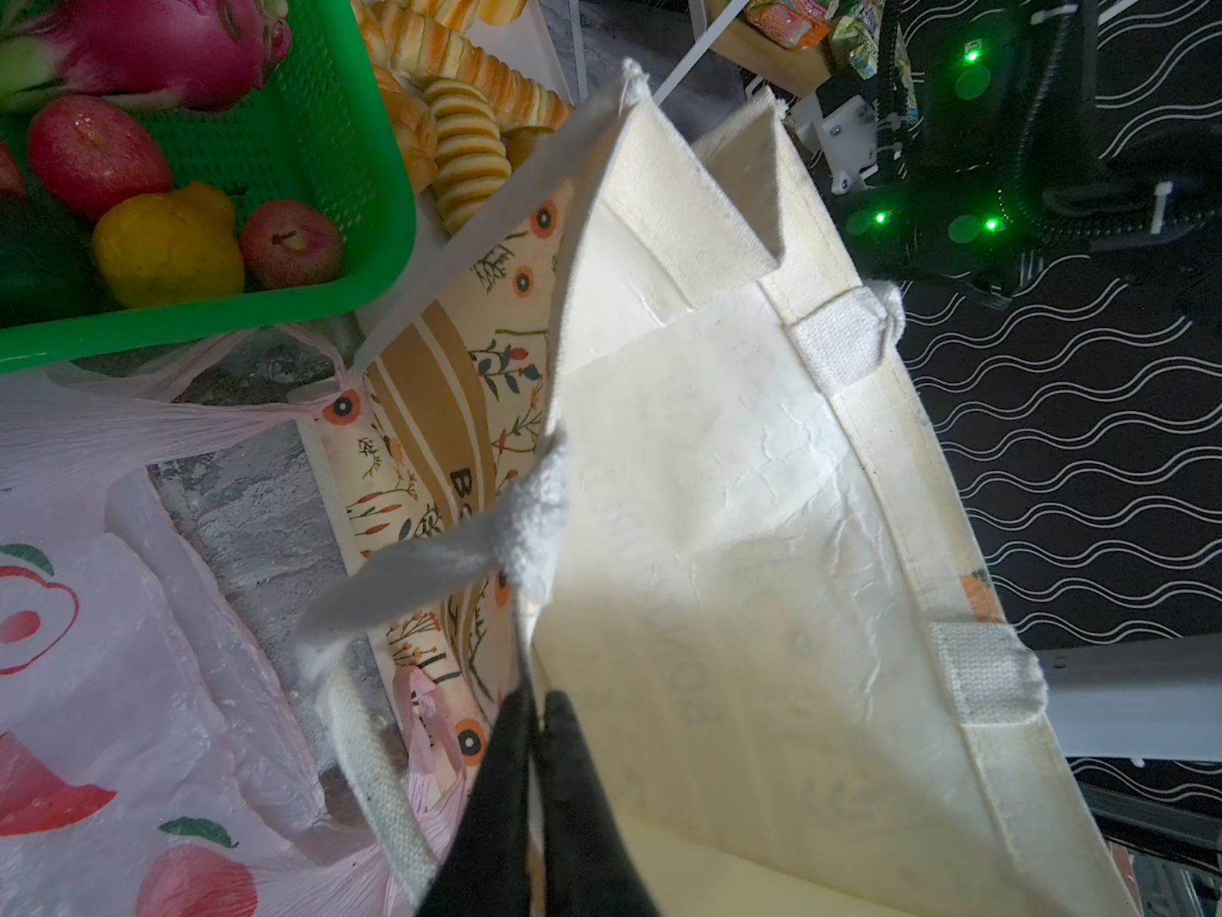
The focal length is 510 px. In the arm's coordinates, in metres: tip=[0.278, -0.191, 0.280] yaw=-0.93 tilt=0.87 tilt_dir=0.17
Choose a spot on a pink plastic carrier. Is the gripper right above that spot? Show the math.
Pink plastic carrier: at (21, 556)
Going straight down, the gripper lands at: (332, 630)
Offset right in the image ≈ -0.152 m
Offset up in the image ≈ 0.039 m
Image right, in the arm's axes = (cos(yaw), sin(yaw)) = (cos(-0.93), sin(-0.93)) = (0.598, -0.802)
Image up, in the arm's axes = (-sin(yaw), cos(yaw)) = (0.802, 0.598)
Move = offset right × image right + offset up × image up = -0.152 × (0.598, -0.802) + 0.039 × (0.802, 0.598) = (-0.060, 0.145) m
New position = tip + move = (0.278, -0.191) + (-0.060, 0.145) = (0.218, -0.046) m
Distance to move = √((-0.060)² + 0.145²) = 0.157 m
Lined up (within 0.02 m)? 0.157 ≥ 0.02, so no
